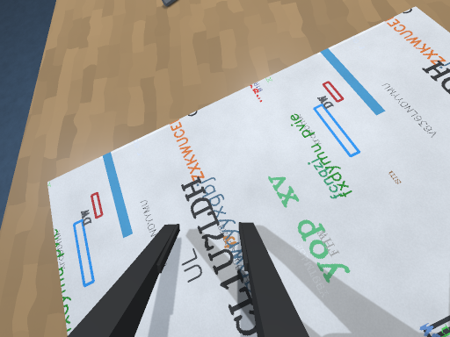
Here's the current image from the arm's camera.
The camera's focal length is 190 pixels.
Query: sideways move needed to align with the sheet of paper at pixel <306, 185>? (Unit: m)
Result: 0.057 meters to the right, roughly.
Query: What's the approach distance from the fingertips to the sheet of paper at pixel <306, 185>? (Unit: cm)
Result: About 1.2 centimeters, forward only.
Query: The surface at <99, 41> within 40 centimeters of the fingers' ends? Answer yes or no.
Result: Yes.
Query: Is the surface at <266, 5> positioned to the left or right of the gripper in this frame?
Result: I'd say right.
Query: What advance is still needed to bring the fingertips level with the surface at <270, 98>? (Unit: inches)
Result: 1.8 inches or so.
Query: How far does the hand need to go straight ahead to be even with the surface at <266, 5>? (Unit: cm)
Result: Something like 9.0 centimeters.
